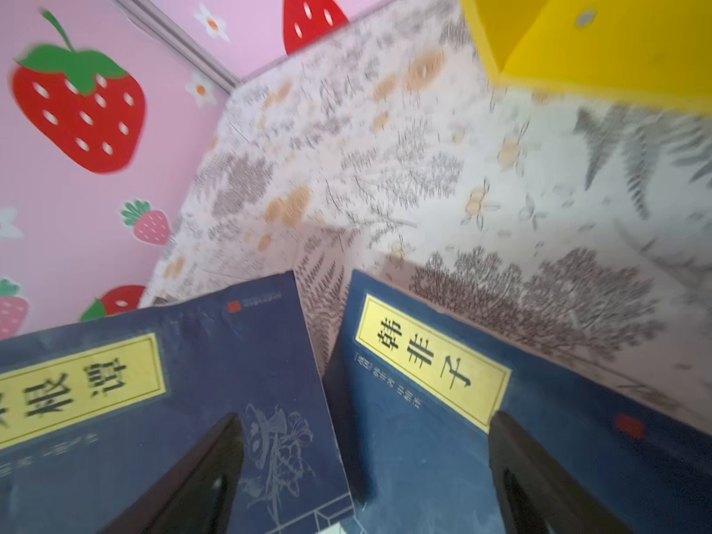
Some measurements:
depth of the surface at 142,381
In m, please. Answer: 0.157
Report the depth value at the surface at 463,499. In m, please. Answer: 0.136
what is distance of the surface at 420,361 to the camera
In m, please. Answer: 0.166
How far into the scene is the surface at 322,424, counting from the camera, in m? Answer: 0.169
